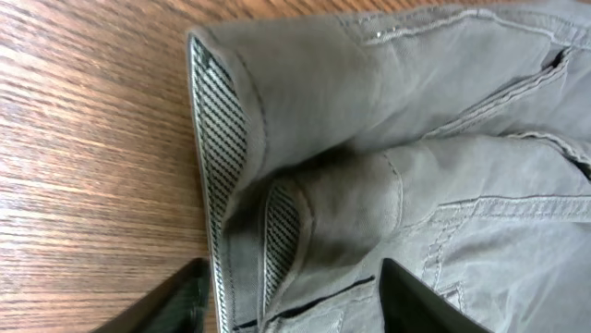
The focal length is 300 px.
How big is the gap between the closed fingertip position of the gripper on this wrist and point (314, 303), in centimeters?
4.1

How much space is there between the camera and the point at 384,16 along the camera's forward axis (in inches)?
3.76

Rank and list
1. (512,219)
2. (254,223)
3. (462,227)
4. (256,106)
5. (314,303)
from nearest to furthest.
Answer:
(256,106) → (254,223) → (314,303) → (462,227) → (512,219)

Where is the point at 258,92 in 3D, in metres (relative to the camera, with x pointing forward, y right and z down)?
(0.075, -0.010, -0.019)

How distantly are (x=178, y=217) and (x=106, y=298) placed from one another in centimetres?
3.6

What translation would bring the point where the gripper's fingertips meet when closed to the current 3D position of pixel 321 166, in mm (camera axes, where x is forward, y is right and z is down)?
(6, 10, -34)

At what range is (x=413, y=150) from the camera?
0.382ft

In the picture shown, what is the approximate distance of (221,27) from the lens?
79 millimetres

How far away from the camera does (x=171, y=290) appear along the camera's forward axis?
70 mm

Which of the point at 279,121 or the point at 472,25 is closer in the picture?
the point at 279,121

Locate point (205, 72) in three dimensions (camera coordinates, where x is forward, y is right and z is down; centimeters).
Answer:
(7.5, -2.3, -2.4)

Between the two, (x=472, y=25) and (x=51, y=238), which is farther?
(x=472, y=25)

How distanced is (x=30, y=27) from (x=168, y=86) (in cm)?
3.1

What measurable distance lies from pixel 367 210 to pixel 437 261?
8.6 cm

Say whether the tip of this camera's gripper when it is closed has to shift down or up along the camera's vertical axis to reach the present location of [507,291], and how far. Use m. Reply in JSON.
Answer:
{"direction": "down", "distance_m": 0.060}

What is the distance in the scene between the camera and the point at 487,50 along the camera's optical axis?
11.8 centimetres

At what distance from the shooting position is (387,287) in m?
0.087

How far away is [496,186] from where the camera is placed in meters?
0.147

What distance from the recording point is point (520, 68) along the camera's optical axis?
132mm

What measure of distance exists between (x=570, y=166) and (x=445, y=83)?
13.2cm

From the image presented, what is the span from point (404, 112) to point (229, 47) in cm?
6.8

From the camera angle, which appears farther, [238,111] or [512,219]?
[512,219]

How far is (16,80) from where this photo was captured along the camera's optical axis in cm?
6.9

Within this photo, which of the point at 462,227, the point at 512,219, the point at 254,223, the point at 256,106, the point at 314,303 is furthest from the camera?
the point at 512,219

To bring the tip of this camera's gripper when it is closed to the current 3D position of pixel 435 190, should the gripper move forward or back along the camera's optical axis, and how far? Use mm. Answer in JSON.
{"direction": "forward", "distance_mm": 25}

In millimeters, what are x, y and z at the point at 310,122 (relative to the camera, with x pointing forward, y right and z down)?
(84, 4, -12)

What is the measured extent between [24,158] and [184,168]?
0.039 m
